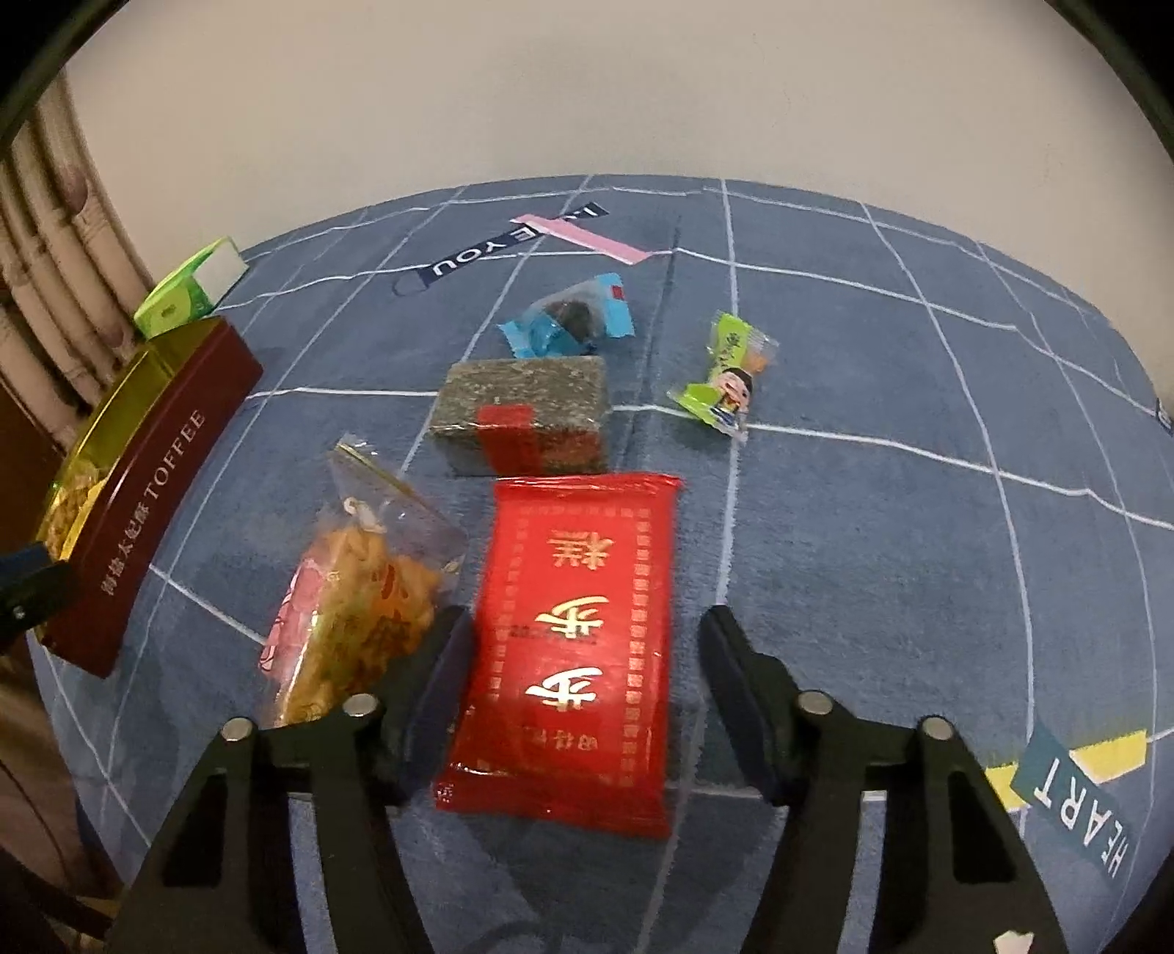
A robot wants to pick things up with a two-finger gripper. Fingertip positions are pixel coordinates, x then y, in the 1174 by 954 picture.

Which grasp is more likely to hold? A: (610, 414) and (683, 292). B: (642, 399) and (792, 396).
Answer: B

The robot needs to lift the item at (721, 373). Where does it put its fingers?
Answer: [[708, 462], [748, 316]]

